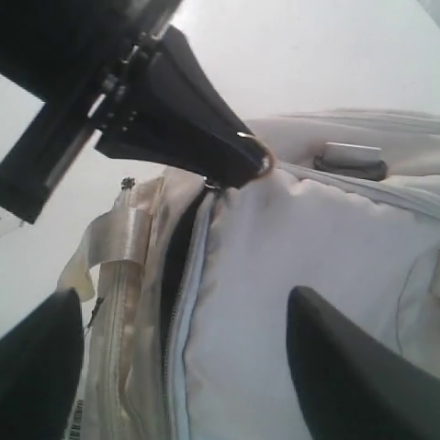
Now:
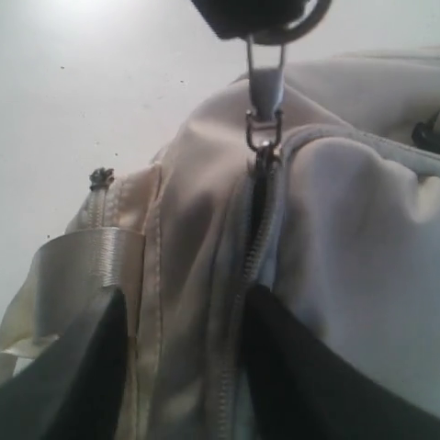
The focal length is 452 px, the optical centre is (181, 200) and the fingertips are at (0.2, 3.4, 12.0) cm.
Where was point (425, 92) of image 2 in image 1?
[320, 137]
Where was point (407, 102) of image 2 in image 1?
[308, 142]
